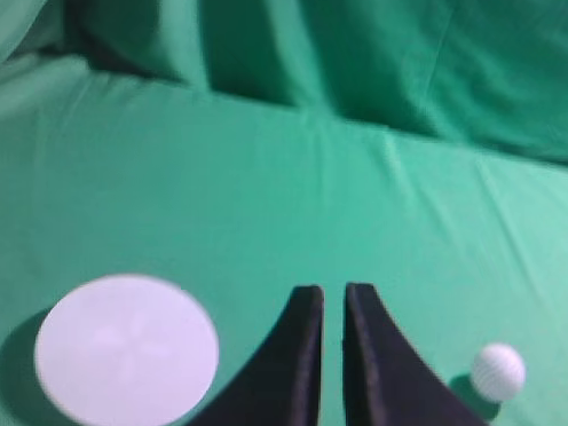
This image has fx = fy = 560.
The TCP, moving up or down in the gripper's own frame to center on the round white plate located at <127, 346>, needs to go 172mm down.
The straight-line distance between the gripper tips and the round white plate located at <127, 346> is 310mm.
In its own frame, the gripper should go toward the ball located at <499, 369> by 123mm right and 209mm down.
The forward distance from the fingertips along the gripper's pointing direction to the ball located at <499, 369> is 240mm.
